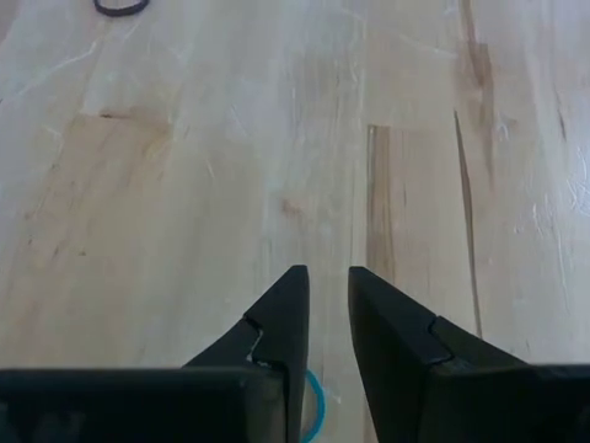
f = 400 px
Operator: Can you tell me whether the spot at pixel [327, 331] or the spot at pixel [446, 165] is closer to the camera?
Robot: the spot at pixel [327, 331]
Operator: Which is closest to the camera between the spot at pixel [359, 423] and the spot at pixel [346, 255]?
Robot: the spot at pixel [359, 423]
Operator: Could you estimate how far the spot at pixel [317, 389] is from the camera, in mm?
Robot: 140 mm
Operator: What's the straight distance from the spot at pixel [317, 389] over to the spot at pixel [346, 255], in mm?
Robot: 51 mm
